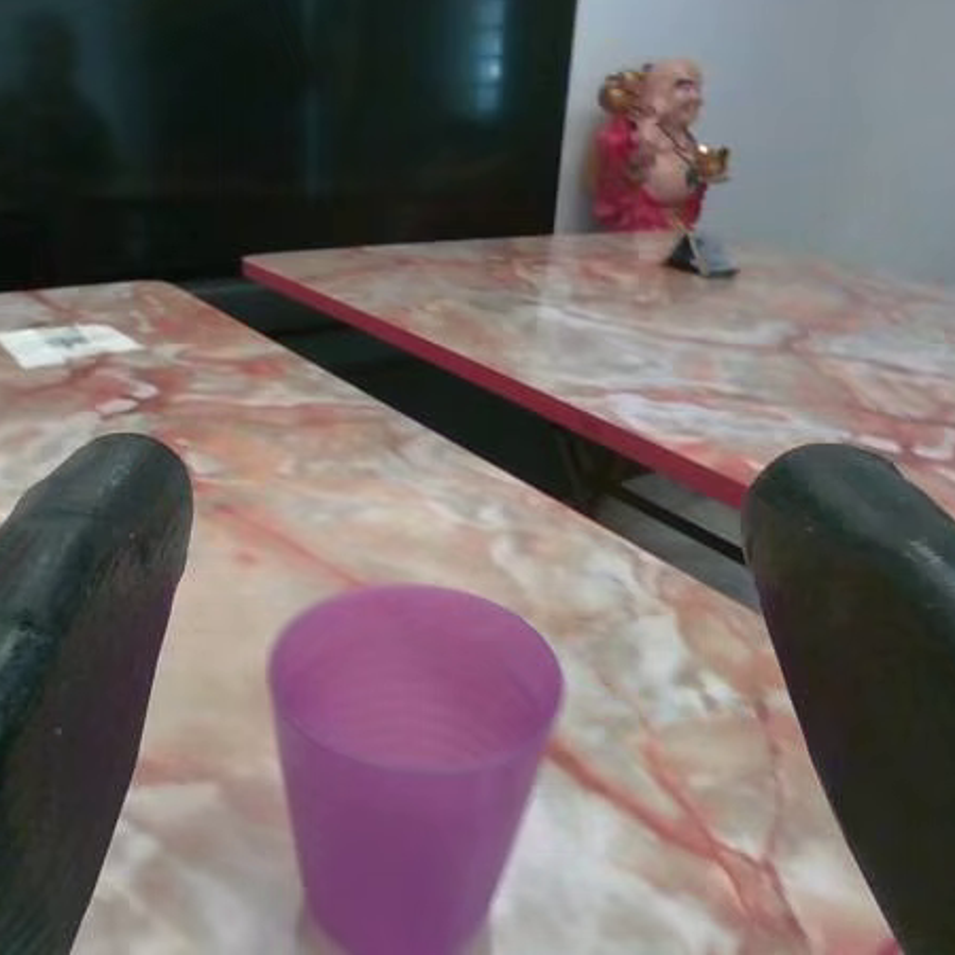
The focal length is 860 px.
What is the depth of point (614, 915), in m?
0.240
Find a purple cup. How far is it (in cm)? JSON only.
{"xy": [417, 695], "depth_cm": 23.9}
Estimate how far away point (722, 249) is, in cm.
107.1
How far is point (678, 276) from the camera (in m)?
1.031
